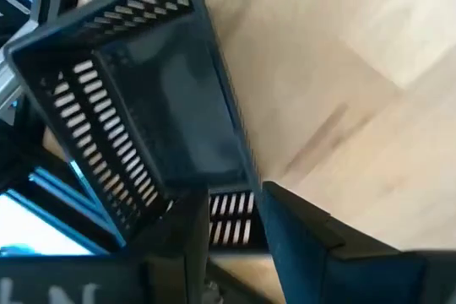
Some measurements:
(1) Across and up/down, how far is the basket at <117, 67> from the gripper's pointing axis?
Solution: left by 72 mm; up by 45 mm
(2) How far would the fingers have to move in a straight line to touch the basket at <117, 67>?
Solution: 127 mm
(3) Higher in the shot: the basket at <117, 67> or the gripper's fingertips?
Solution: the basket at <117, 67>
